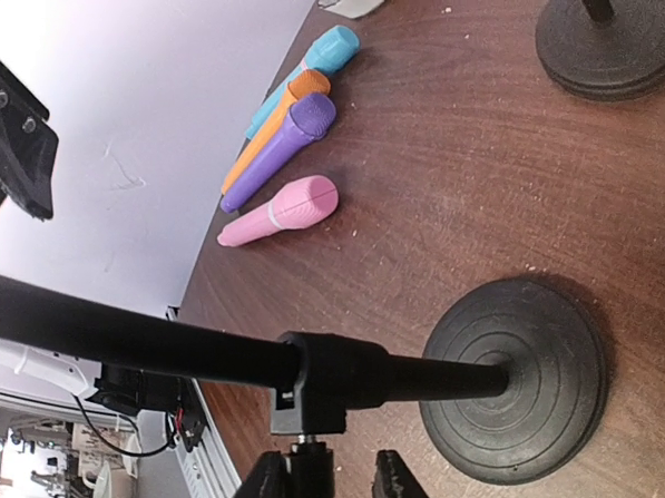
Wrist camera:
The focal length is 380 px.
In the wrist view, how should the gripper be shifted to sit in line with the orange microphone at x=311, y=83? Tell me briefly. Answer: Roughly 1.6 cm to the left and 11.6 cm up.
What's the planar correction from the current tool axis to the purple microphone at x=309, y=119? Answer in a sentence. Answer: To center the purple microphone at x=309, y=119 on the tool axis, the gripper moves 1.7 cm to the left and 7.5 cm up.
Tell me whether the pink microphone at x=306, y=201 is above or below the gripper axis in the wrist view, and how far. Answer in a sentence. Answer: Offset is 0.8 cm up.
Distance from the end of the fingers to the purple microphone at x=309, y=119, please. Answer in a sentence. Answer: It's 34.6 cm.
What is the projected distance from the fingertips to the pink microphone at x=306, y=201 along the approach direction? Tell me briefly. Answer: Roughly 25.2 cm.
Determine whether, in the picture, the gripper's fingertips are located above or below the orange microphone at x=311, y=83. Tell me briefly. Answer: The gripper's fingertips appear below the orange microphone at x=311, y=83 in the picture.
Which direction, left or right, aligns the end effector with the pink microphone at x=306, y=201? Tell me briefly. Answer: The pink microphone at x=306, y=201? left.
